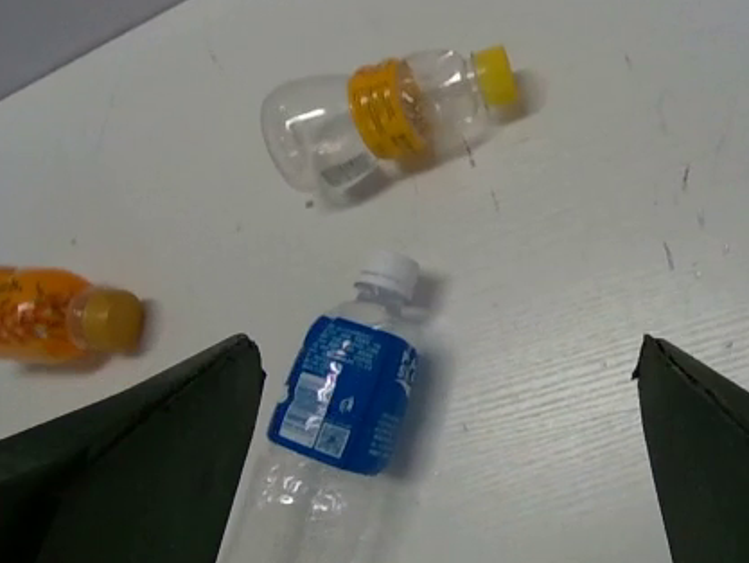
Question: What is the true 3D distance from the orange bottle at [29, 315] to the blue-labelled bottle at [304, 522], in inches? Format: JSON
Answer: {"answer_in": 8.6}

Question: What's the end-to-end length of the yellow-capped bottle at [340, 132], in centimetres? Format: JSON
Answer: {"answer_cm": 15.4}

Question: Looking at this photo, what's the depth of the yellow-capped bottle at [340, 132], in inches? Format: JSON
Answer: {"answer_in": 16.2}

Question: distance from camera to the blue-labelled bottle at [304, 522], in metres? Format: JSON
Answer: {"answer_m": 0.396}

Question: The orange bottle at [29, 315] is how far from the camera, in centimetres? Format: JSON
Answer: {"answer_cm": 43.5}

